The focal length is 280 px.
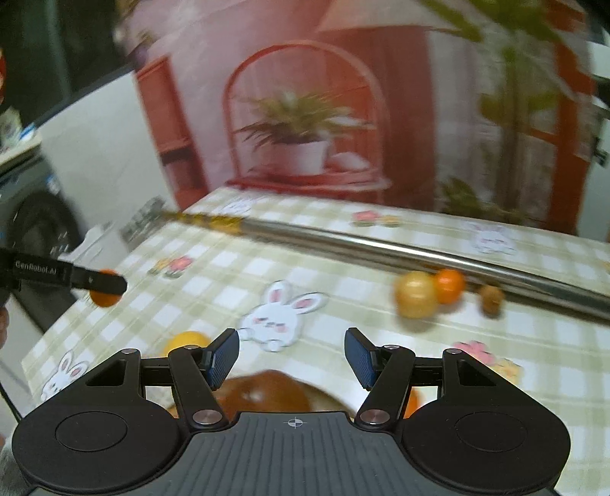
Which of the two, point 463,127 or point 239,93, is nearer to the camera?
point 463,127

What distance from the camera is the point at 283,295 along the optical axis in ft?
1.064

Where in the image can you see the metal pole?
(381, 247)

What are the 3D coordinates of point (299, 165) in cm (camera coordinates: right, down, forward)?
(1.4, -24.8, 67.0)

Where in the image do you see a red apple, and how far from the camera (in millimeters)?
(262, 392), 168 millimeters

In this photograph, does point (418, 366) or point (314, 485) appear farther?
point (418, 366)

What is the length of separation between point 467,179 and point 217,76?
2.080 feet

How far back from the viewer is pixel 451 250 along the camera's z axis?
1.078 feet

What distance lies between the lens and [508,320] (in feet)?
0.738

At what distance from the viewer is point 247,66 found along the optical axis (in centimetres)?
54.1

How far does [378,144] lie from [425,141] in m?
0.104

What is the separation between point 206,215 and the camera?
0.488 metres

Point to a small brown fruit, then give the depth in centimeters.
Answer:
(490, 299), 23.0 centimeters

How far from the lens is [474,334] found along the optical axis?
227mm

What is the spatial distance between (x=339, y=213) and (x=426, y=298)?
0.824 feet

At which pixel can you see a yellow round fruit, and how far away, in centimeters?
[415, 299], 24.0 centimeters

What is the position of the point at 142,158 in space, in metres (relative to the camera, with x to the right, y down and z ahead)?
(-0.711, -0.512, 1.146)

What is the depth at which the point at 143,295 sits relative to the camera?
14.73 inches

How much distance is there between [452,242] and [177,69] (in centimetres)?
77.8

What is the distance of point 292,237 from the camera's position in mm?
389

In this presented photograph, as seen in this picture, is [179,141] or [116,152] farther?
[116,152]

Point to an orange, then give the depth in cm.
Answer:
(450,284), 24.9 cm
